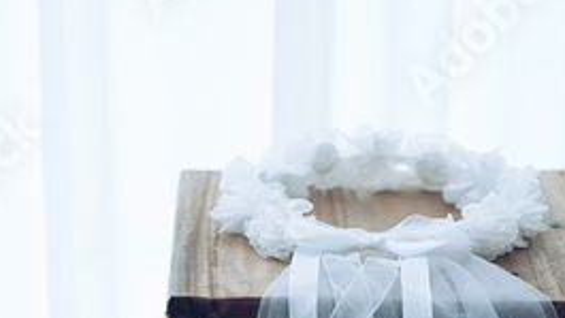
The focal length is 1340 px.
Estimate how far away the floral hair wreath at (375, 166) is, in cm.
113.5
